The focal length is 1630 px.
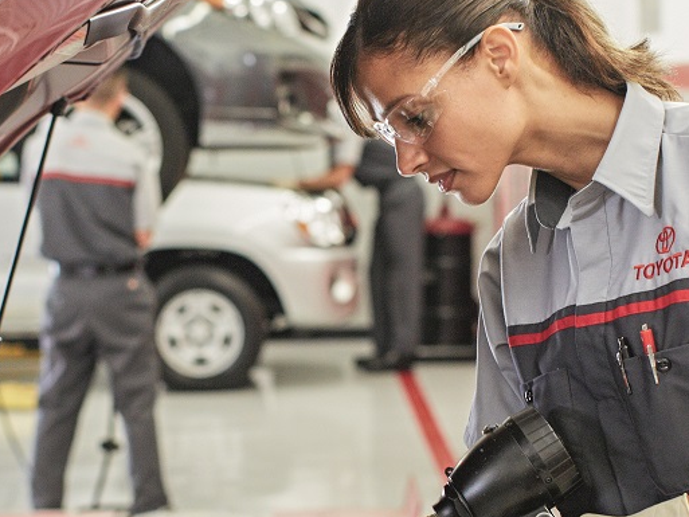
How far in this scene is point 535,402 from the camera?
5.91 feet

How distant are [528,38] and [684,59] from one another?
33.3 feet

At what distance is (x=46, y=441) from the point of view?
237 inches

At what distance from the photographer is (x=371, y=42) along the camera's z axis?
1.69 meters

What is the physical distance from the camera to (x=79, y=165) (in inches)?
237

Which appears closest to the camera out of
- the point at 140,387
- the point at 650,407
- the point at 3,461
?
the point at 650,407

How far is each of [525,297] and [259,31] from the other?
575cm

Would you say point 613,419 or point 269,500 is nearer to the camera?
point 613,419

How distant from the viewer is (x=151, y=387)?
20.3 ft

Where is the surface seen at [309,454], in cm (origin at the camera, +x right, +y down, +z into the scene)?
(-17, 94, 776)

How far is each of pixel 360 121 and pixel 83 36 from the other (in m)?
0.32

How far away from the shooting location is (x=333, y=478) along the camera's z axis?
7.22 meters

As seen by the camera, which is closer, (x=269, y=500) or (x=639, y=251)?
(x=639, y=251)

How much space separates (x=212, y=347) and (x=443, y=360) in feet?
7.64

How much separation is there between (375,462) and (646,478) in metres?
5.92

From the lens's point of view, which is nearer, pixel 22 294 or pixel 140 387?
pixel 140 387

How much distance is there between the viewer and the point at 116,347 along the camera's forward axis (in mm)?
6109

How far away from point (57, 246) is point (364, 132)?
439 cm

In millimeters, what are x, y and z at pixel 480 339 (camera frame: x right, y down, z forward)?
(160, 96, 1945)

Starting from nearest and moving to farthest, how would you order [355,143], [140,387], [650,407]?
[650,407]
[140,387]
[355,143]

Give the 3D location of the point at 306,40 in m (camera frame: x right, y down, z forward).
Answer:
(-0.18, -1.01, 7.71)

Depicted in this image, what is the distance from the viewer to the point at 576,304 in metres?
1.76

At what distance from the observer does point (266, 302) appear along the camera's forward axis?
910 cm
